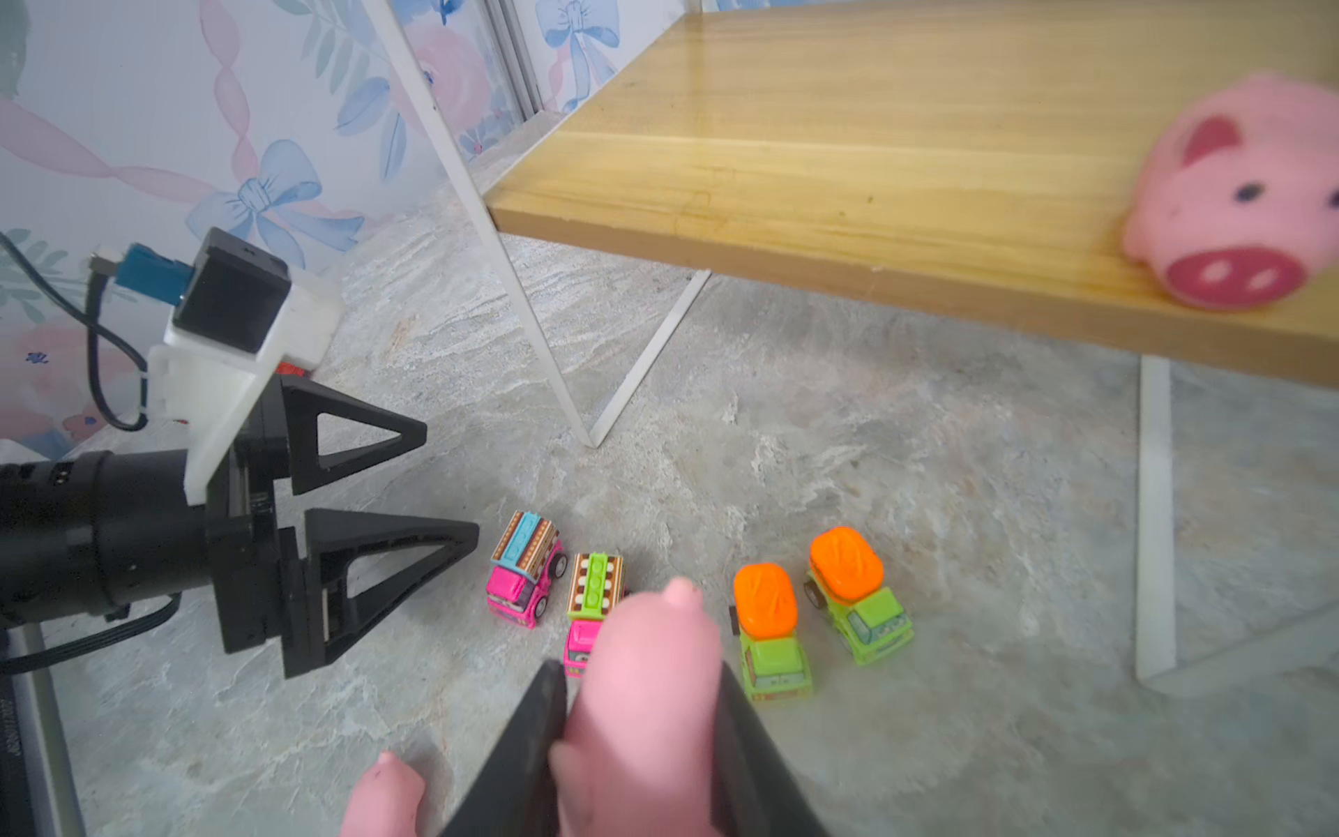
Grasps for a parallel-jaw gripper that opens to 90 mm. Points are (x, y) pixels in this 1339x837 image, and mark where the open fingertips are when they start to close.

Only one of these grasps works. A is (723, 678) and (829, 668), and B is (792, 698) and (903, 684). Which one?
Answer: A

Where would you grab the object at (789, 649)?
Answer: [[709, 674], [837, 647]]

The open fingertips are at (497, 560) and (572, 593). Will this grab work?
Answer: Yes

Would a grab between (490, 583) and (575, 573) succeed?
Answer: Yes

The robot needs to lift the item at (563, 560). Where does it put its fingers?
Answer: [[523, 669], [534, 502]]

